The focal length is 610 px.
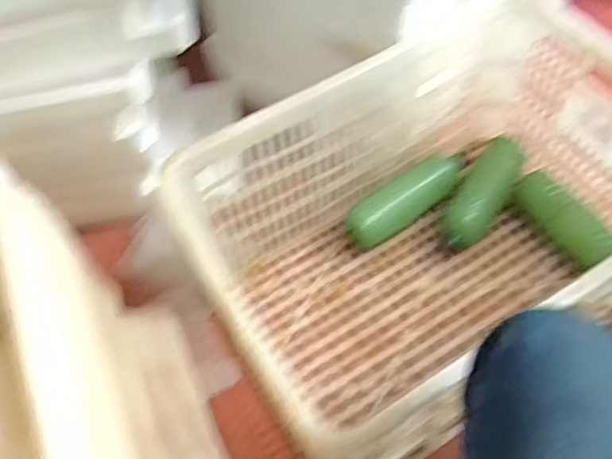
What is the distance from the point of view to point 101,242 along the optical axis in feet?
3.252

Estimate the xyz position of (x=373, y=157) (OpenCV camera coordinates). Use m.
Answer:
(0.105, -0.113, 0.959)

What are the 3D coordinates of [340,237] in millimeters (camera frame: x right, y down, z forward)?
(58, 14, 1023)

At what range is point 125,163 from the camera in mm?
906

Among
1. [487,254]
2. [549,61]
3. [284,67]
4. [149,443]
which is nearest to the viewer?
[149,443]

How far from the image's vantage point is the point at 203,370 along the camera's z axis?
36.71 inches

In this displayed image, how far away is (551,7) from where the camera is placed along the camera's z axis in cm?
83.2

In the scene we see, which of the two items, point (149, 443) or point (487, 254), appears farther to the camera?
point (487, 254)

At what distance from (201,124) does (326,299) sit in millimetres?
424

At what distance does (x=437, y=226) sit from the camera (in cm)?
100.6

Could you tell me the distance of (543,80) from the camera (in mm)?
900

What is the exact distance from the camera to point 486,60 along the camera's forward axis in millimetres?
965

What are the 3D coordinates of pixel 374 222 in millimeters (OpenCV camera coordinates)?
(105, -10, 932)

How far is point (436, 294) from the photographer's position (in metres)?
0.943

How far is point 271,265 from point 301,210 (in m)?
0.112

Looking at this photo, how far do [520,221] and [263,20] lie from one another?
618 millimetres

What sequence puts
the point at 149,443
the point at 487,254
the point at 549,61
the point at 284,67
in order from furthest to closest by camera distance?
the point at 284,67 → the point at 487,254 → the point at 549,61 → the point at 149,443

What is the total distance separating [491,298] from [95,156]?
621 millimetres

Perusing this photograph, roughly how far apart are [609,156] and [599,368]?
0.549 meters

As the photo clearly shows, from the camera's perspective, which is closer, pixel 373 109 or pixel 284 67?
pixel 373 109

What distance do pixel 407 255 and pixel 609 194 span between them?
1.014ft

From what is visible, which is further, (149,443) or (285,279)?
(285,279)

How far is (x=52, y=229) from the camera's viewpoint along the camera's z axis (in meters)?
0.740
